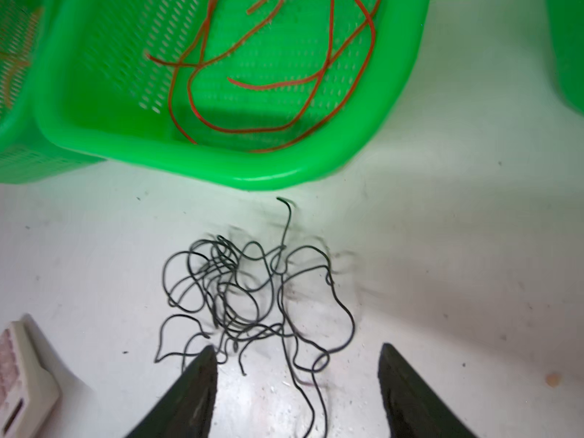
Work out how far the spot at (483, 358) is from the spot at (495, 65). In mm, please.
188 millimeters.

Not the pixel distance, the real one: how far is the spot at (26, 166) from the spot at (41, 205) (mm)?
84 millimeters.

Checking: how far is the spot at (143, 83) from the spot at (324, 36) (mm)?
183 millimeters.

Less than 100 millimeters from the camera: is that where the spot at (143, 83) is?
No.

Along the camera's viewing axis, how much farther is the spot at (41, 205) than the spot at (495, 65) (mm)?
147 millimeters.

